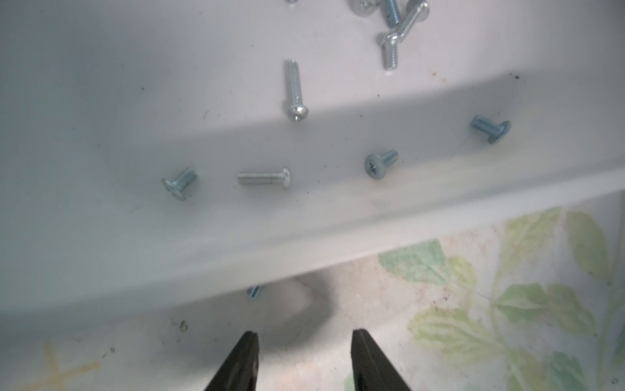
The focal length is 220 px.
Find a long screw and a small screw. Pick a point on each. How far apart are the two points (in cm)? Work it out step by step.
Long screw: pixel (248, 178), depth ~ 10.0 cm
Small screw: pixel (185, 178), depth ~ 9.6 cm
Offset in the image plane ~ 2.6 cm
Depth offset = 10.0 - 9.6 = 0.4 cm
Total distance = sqrt(offset in the image plane**2 + depth offset**2) = sqrt(2.6**2 + 0.4**2) = 2.6 cm
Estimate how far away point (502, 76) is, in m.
0.119
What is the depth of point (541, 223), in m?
0.129
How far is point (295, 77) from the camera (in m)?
0.101
